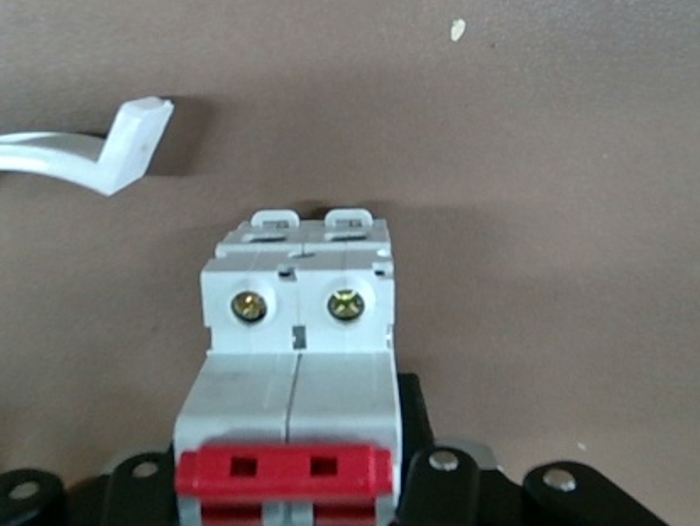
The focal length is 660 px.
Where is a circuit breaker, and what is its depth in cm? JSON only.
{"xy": [293, 396], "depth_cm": 11.2}
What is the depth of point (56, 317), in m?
0.172
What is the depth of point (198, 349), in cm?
17.2
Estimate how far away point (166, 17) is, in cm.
15.5
